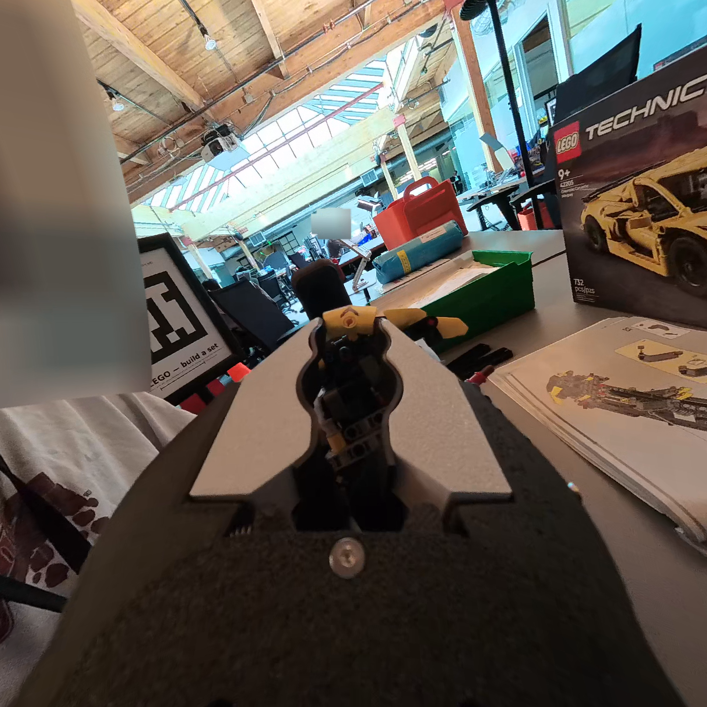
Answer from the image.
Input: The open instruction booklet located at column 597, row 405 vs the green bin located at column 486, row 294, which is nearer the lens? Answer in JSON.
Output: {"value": "open instruction booklet"}
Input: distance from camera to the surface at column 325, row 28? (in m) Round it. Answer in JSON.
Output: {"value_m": 3.60}
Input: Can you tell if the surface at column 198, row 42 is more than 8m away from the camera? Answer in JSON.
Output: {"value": false}
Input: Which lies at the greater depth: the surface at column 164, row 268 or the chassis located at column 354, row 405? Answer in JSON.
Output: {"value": "surface at column 164, row 268"}
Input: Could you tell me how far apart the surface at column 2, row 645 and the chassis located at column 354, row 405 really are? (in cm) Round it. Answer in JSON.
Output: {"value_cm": 26}
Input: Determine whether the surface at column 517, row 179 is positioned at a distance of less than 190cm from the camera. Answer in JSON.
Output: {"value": false}
